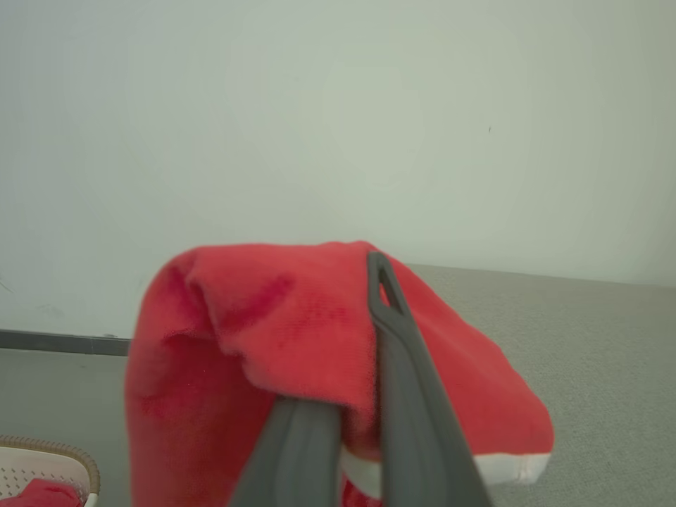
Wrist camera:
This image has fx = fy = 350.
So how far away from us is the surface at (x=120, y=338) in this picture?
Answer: about 71.9 centimeters
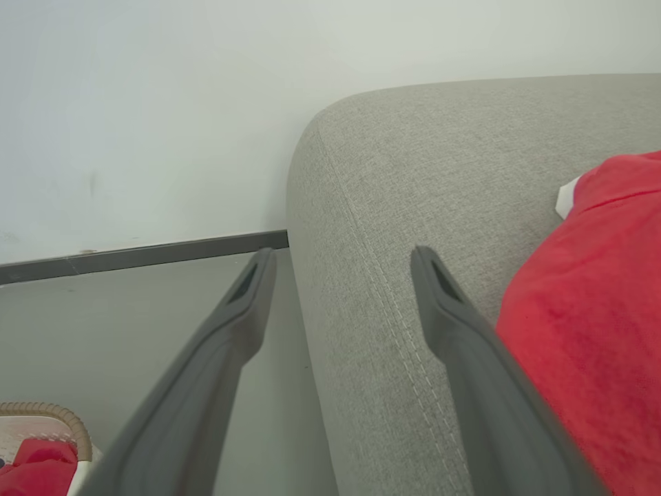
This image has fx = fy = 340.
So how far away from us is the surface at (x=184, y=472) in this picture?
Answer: about 5.4 centimeters
